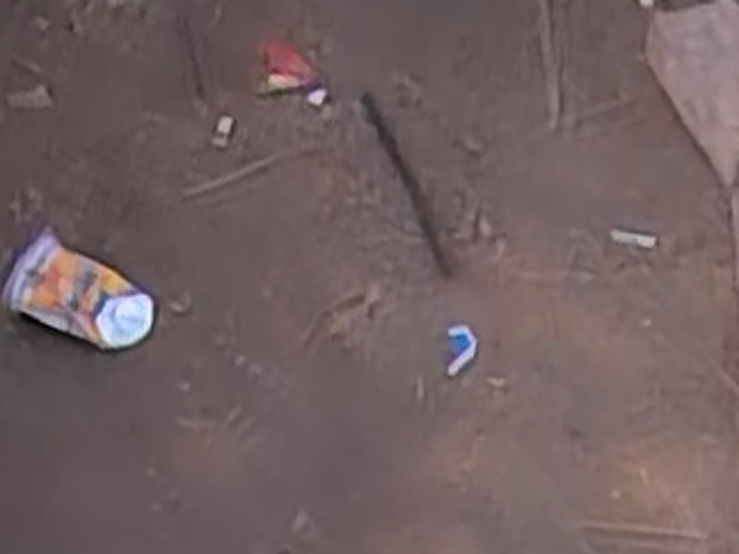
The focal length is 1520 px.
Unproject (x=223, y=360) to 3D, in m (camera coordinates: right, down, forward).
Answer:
(-0.104, 0.059, 1.079)

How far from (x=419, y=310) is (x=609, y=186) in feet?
0.599

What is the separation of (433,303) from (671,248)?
178 mm

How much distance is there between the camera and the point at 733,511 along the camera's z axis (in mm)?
981

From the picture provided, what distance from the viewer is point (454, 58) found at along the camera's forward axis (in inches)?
50.88

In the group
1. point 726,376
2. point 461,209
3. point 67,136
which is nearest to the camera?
point 726,376

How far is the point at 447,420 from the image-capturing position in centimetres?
104.3

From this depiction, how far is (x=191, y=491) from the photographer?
1.028m

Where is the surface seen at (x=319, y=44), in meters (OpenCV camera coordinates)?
(-0.043, -0.199, 1.296)

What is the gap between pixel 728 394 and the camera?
40.55 inches

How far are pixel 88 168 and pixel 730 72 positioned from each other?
524 mm

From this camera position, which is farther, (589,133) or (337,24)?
(337,24)

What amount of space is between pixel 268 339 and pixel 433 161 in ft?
0.664

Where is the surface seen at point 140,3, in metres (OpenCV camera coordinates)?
(-0.205, -0.245, 1.356)

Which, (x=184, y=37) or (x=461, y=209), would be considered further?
(x=184, y=37)

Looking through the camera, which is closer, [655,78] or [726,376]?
[726,376]

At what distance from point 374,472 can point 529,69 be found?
0.409m

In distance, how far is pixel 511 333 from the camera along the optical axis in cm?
108.5

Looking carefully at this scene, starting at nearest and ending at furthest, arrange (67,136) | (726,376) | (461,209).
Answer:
1. (726,376)
2. (461,209)
3. (67,136)

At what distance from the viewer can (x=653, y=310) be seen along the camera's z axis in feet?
3.558

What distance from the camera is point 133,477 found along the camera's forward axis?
103.6cm

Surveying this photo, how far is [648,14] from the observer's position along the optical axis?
126.6 cm

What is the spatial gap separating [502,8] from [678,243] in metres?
0.298
